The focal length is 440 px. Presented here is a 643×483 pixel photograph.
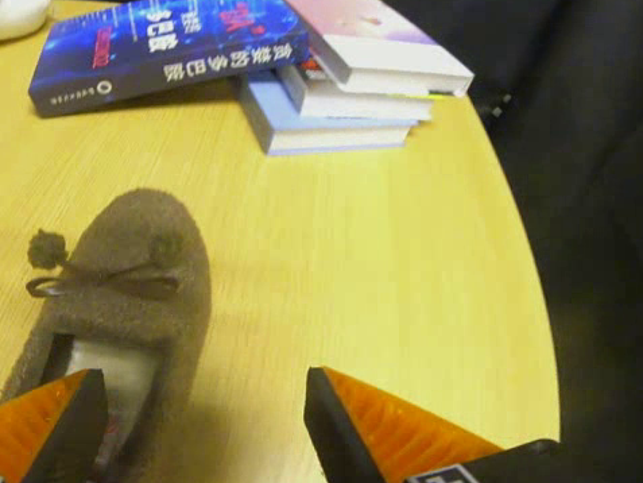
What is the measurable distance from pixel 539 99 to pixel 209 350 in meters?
0.864

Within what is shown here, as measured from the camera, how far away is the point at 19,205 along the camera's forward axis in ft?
0.927

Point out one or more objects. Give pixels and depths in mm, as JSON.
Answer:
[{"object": "slipper", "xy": [124, 293], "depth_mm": 202}]

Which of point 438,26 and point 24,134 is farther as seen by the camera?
point 438,26

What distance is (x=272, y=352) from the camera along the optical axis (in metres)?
0.281

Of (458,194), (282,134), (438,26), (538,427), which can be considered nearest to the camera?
(538,427)

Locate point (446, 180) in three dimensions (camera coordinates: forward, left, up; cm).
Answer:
(43.6, -13.0, 6.8)

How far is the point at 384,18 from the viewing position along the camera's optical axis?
1.515 ft

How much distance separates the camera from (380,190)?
0.401 m

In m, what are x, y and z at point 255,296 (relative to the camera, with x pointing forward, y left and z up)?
(0.302, 0.044, -0.044)

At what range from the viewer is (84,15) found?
0.392 m

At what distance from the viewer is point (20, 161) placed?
306 mm

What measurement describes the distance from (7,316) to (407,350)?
276 mm

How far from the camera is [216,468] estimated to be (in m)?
0.226

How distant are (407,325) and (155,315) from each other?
19.0cm

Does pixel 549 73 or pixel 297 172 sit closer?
pixel 297 172

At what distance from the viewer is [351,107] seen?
0.399 metres

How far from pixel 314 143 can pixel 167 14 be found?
22.3 cm
